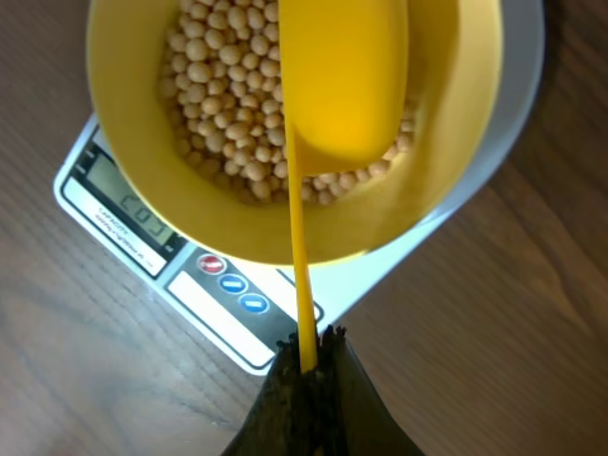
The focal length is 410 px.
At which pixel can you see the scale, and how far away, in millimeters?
(218, 298), 210 millimeters

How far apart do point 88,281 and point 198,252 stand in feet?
0.276

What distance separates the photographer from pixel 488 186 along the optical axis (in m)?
0.194

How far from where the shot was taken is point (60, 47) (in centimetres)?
20.7

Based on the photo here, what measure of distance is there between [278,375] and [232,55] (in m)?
0.119

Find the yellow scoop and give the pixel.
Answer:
(343,76)

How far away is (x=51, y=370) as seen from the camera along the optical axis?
25.9 centimetres

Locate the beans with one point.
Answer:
[218,103]

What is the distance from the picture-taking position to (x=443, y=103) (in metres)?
0.142

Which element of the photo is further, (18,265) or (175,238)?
(18,265)

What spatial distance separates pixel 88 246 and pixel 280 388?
0.652 ft

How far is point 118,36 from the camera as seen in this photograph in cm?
13.1

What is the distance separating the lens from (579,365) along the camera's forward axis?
21.0 cm

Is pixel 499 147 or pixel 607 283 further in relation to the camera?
pixel 607 283

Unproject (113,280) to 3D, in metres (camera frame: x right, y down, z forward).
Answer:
(-0.110, 0.030, 0.237)

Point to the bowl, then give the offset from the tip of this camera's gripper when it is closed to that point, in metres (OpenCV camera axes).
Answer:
(457, 165), offset (0.047, -0.053, 0.030)

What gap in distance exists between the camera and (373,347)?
0.733 feet

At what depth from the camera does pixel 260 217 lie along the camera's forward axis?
0.508 feet

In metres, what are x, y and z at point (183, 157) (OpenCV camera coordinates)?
(-0.047, -0.027, 0.158)

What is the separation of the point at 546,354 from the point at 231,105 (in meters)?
0.197

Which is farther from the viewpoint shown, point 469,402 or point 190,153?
point 469,402
